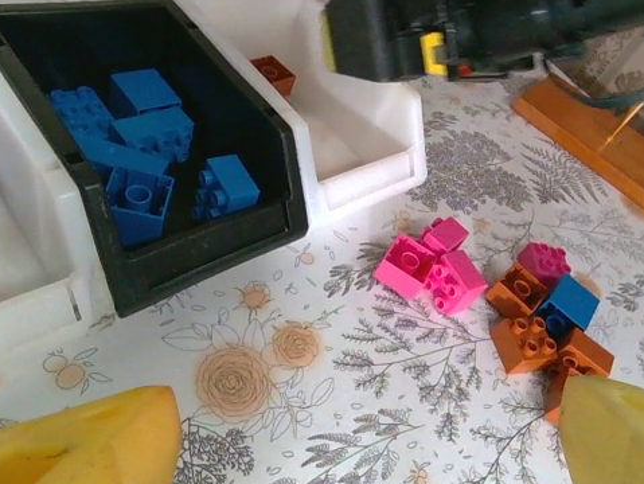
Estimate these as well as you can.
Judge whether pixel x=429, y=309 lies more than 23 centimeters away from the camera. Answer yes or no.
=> yes
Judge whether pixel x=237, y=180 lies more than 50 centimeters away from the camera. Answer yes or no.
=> no
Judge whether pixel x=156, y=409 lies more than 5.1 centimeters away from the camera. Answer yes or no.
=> yes
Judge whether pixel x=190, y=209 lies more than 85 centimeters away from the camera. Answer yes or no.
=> no
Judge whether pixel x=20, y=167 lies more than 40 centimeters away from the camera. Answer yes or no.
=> no
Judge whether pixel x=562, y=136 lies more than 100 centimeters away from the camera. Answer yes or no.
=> no
